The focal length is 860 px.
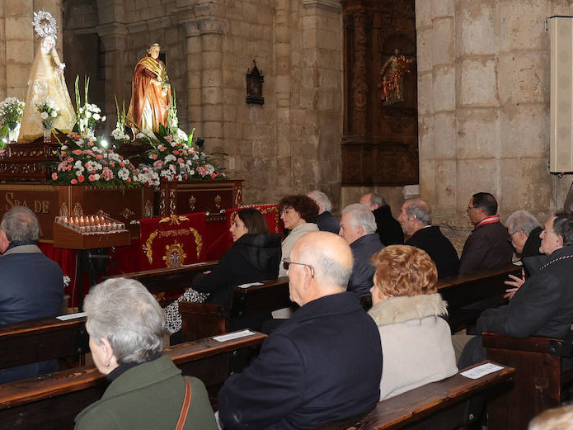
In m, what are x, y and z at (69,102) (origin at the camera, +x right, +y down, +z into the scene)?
(-2.42, -1.25, 9.77)

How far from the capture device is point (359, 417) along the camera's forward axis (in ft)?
8.73

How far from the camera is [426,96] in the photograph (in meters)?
6.98

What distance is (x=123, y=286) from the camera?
2391 millimetres

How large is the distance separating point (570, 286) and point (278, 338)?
6.65 feet

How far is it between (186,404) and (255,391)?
476 millimetres

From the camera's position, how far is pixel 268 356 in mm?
2657

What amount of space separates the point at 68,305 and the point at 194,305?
9.08 feet

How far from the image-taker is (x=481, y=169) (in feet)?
21.6

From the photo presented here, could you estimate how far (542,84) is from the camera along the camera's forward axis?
6358mm

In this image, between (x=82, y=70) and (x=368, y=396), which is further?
(x=82, y=70)

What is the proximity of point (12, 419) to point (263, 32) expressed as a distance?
11488 mm

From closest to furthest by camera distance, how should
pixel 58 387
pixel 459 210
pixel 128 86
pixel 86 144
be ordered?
1. pixel 58 387
2. pixel 459 210
3. pixel 86 144
4. pixel 128 86

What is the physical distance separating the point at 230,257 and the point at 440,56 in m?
2.51

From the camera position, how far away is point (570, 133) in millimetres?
6318

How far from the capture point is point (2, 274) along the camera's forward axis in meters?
4.57

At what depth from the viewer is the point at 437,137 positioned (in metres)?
6.87

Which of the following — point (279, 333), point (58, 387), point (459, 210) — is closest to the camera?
point (279, 333)

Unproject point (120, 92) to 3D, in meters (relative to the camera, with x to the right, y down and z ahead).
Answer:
(-2.85, -2.11, 15.06)

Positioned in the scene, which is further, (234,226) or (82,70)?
(82,70)

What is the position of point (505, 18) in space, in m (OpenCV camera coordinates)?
(1.62, -1.45, 6.42)

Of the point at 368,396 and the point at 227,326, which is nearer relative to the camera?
the point at 368,396

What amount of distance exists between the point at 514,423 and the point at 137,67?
24.9 feet
